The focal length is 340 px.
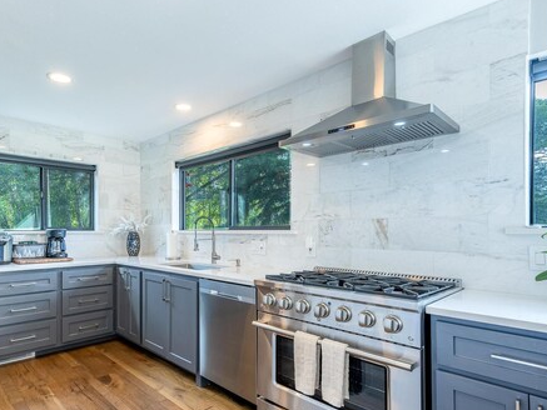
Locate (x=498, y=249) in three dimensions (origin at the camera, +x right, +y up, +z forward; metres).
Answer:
(1.14, -0.24, 1.95)

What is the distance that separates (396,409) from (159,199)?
3.37 metres

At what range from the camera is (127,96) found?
2.99 metres

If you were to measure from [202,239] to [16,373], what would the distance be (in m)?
2.02

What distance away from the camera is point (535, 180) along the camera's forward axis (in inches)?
78.7

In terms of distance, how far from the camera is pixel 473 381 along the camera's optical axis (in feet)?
4.62

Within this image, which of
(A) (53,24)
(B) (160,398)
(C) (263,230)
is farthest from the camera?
(C) (263,230)

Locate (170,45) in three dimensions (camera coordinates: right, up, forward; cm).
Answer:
(-68, 102, 222)

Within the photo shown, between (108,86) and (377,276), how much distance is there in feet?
8.27

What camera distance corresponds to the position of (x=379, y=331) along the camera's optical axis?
161cm

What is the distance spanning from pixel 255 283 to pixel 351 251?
0.73m

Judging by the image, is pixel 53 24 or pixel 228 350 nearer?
pixel 53 24

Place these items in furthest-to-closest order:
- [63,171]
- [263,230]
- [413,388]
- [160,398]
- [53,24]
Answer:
[63,171] > [263,230] > [160,398] > [53,24] > [413,388]

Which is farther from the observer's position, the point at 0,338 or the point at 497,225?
the point at 0,338

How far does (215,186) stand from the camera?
12.0 feet

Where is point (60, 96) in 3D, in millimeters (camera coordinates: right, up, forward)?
(-1905, 964, 2898)

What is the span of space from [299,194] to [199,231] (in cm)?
135

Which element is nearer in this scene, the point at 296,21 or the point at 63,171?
the point at 296,21

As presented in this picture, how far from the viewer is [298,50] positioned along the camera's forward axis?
2389 millimetres

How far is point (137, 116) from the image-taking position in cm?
351

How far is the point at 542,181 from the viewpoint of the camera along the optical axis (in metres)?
1.99

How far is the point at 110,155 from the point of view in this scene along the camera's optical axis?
13.7 ft

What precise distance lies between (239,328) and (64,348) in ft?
6.84
